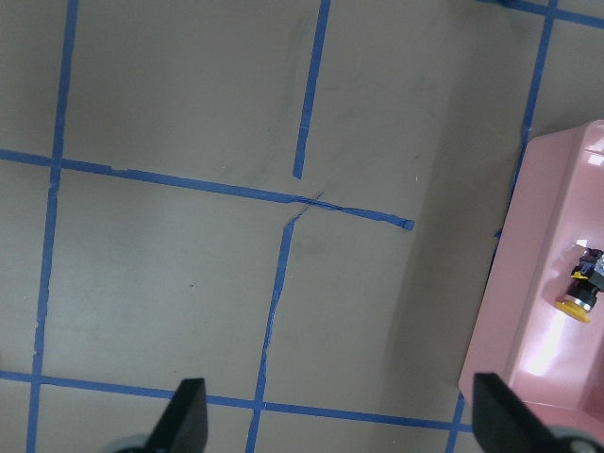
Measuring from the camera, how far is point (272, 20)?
0.437 m

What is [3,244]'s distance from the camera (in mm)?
450

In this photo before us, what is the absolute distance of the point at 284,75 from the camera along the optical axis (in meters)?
0.446

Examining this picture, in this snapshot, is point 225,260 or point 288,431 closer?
point 225,260

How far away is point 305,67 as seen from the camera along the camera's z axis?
44.6 cm

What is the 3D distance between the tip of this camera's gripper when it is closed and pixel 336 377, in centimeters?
35.9

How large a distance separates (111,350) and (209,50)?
0.334m

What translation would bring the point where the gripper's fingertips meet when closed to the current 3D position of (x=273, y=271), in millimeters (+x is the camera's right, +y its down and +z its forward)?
(-45, -11, 315)

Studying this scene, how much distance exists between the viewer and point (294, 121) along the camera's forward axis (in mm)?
453

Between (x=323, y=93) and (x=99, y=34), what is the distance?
22.7cm

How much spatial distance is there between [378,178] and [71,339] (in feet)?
1.224

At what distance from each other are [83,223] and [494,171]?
440mm

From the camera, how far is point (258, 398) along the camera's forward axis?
49.7 cm

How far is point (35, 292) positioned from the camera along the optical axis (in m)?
0.460

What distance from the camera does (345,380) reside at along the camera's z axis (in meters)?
0.501

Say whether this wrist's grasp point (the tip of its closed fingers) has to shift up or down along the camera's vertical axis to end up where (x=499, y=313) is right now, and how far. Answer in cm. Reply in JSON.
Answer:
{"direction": "down", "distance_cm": 3.1}

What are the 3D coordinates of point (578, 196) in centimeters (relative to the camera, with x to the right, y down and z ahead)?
(30.8, -3.5, 48.8)

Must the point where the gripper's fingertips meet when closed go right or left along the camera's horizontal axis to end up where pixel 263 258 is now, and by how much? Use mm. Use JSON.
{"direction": "left", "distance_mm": 55}

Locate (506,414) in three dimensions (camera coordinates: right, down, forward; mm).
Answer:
(56, 52, 120)

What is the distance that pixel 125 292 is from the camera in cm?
46.7

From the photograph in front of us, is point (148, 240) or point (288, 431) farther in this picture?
point (288, 431)

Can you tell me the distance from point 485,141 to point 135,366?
45.3 centimetres

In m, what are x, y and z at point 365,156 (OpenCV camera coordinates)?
(0.066, -0.076, 0.464)

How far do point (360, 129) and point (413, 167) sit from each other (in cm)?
7.0
